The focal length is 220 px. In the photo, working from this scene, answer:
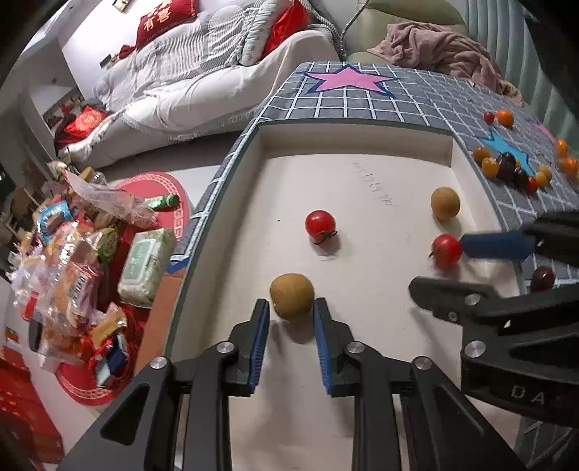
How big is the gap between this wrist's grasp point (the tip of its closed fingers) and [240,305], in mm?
34

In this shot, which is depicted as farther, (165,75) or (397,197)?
(165,75)

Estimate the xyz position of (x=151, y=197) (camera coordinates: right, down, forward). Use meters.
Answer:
(-0.401, -0.143, 0.535)

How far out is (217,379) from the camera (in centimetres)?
6.0

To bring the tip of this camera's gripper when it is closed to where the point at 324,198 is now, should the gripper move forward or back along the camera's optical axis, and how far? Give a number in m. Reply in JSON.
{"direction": "forward", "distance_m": 0.043}

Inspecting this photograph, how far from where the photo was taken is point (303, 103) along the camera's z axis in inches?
11.24

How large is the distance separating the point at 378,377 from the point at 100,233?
520 mm

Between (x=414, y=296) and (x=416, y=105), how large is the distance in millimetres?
319

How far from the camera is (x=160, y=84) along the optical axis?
116.0 cm

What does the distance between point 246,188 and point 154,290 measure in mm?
276

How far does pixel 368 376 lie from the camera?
0.201ft

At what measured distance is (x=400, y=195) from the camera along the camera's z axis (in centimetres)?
16.4

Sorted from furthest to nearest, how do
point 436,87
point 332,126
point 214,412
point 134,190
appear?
point 134,190, point 436,87, point 332,126, point 214,412

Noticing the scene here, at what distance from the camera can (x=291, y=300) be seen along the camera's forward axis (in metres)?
0.109

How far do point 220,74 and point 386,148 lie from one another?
42.70 inches

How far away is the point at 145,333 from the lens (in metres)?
0.134

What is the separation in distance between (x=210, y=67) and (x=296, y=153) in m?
1.504

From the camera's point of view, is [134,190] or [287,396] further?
[134,190]

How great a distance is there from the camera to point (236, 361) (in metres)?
0.075

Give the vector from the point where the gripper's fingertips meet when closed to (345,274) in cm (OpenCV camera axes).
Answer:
(3.4, -1.8, 0.7)

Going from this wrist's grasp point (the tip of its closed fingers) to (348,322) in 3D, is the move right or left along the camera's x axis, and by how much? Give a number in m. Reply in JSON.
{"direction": "right", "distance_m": 0.033}

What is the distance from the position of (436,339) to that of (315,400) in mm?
79

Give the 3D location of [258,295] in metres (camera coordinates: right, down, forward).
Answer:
(-0.022, 0.030, 0.140)

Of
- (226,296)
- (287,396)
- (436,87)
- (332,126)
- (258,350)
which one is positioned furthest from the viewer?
(436,87)

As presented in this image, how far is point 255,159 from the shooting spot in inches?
7.88

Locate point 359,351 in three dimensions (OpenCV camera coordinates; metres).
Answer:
(0.025, 0.039, 0.074)

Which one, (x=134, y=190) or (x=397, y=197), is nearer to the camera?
(x=397, y=197)
